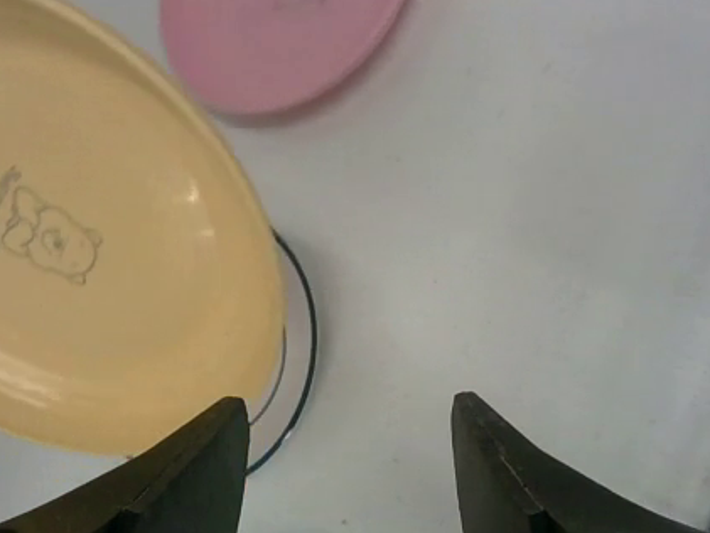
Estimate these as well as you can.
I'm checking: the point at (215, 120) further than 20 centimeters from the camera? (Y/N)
Y
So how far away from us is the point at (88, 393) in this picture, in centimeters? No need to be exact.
29 centimeters
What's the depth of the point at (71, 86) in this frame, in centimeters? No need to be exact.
23 centimeters
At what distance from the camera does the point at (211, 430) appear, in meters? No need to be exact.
0.12 meters
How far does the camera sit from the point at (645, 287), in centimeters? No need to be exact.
32 centimeters
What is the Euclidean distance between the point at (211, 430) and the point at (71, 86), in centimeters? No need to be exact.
16 centimeters
